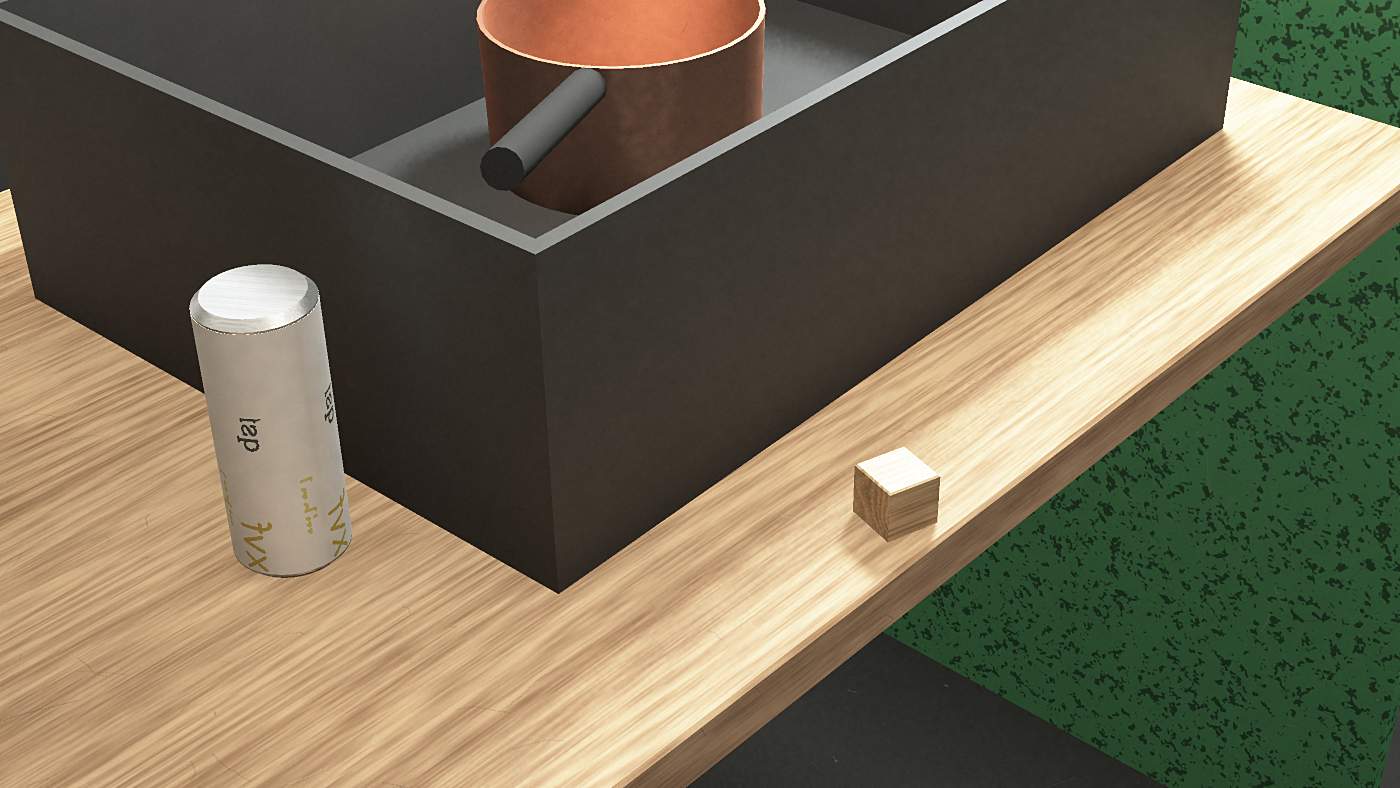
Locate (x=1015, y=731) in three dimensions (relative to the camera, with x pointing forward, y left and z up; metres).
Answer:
(1.833, -0.295, -0.315)

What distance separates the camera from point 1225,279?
1.078 m

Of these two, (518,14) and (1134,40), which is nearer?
(1134,40)

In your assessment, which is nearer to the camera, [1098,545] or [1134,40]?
[1134,40]

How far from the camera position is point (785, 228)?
89.4cm

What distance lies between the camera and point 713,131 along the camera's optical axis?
1130mm

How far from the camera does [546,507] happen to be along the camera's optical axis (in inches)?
32.90

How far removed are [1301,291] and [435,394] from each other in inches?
20.64

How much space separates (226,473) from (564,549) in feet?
0.488

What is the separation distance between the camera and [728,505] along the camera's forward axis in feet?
2.989

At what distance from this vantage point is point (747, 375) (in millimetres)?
913

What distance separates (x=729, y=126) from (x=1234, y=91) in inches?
14.31

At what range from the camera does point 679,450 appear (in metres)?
0.892

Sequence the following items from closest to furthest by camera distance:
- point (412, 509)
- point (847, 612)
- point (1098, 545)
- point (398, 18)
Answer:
point (847, 612), point (412, 509), point (398, 18), point (1098, 545)

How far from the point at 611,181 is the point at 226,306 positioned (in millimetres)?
362

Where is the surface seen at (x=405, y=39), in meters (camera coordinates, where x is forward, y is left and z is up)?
(1.210, 0.181, 0.218)

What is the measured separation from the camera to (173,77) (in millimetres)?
1086
